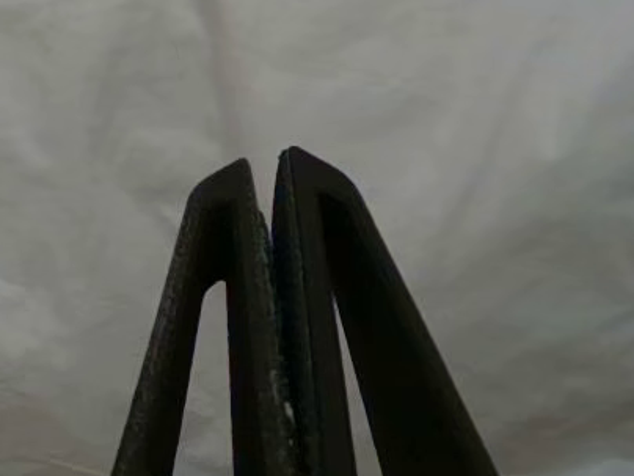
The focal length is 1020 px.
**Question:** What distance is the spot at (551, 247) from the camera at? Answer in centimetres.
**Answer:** Estimated at 51.5 cm.

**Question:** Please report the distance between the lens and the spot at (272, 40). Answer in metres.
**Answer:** It's 0.504 m away.

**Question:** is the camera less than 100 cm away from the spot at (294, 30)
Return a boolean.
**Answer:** True

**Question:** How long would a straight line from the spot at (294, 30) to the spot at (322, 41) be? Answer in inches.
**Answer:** I get 0.6 in.

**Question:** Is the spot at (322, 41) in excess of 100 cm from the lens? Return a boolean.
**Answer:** False

